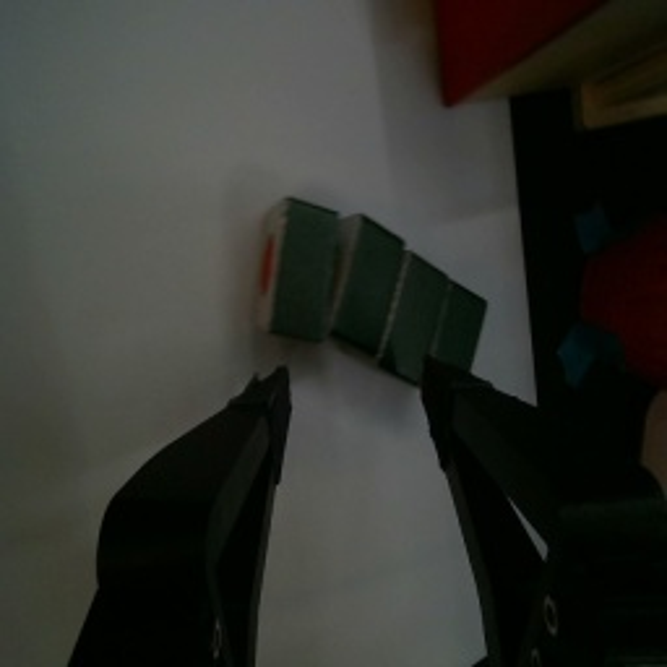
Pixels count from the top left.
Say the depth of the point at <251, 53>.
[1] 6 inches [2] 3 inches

1

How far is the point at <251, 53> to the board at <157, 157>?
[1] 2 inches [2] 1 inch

1

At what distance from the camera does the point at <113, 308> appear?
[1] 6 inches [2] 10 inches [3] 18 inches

1

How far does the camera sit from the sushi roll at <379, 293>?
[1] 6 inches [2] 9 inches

1

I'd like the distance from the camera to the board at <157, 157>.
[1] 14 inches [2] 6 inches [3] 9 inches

2

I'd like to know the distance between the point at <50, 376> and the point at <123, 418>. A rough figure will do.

1 inch.

